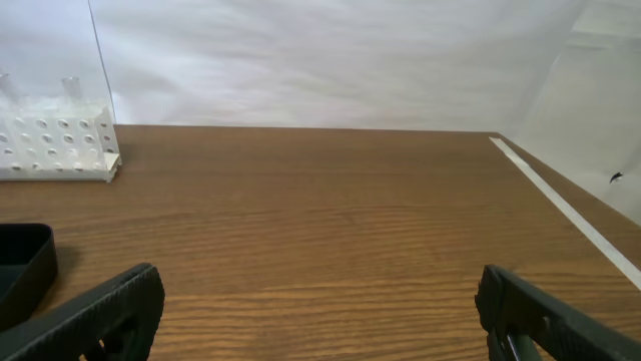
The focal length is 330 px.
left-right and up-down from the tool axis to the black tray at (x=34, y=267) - 229 mm left and 108 mm down
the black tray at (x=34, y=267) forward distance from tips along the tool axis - 119 mm
